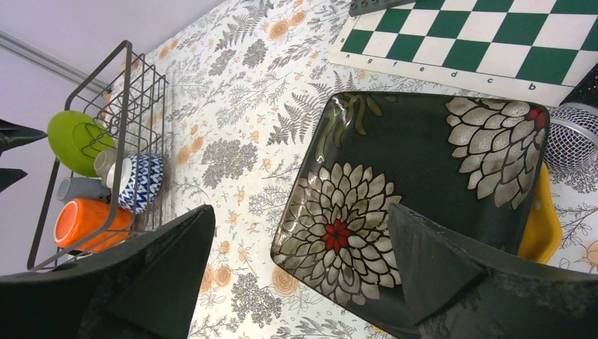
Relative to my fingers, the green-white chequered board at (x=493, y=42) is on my right.
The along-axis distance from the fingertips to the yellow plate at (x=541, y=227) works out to 2 cm.
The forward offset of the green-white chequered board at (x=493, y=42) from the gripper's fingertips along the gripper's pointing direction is 23 cm.
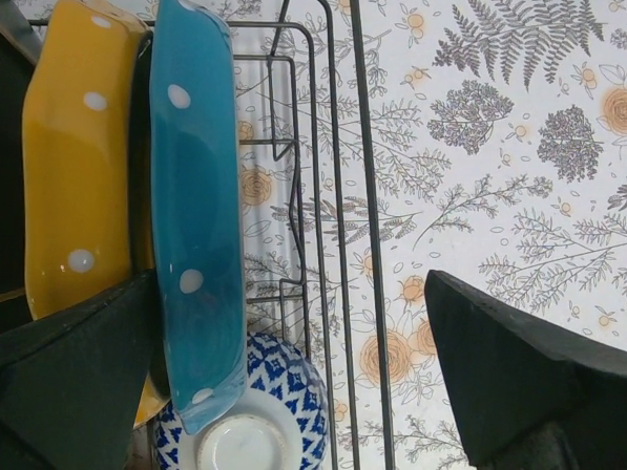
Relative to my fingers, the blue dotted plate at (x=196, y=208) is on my left.
